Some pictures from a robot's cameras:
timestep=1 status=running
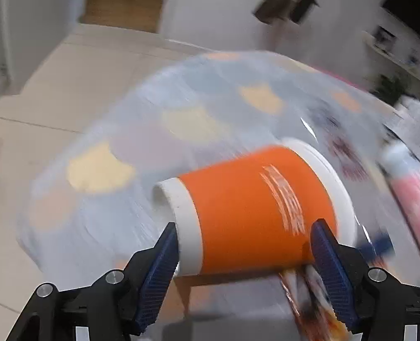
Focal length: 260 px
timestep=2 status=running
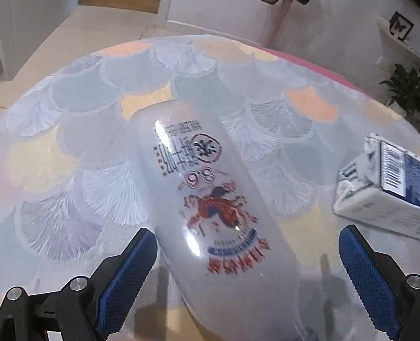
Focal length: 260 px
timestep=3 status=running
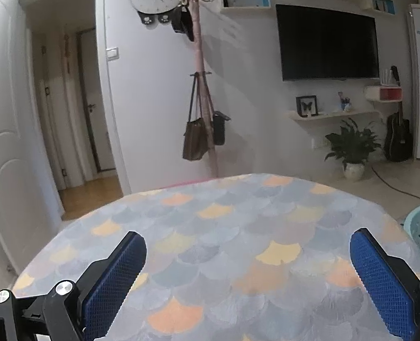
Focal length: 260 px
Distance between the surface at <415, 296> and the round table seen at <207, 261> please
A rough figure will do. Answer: 274 millimetres.
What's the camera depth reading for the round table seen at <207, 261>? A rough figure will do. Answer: 306 millimetres.
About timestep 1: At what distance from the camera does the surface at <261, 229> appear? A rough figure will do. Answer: 124 millimetres.
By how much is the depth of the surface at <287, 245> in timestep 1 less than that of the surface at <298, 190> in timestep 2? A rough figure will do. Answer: 48 millimetres.
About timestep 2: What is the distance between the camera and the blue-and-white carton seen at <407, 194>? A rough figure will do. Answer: 125 millimetres.
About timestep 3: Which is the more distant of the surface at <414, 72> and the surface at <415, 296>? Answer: The surface at <414, 72>.
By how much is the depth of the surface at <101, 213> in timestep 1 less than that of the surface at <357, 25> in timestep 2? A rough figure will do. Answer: 1135 millimetres.
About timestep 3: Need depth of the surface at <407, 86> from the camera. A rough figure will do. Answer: 2046 millimetres.
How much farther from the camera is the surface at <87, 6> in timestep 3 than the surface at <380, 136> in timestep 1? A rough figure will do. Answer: 2092 millimetres.
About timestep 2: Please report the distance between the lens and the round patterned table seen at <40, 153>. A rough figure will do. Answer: 149 millimetres.
